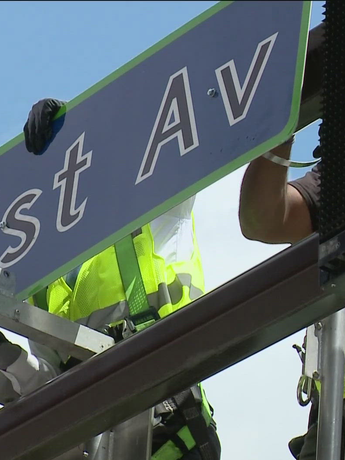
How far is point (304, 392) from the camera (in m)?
6.918
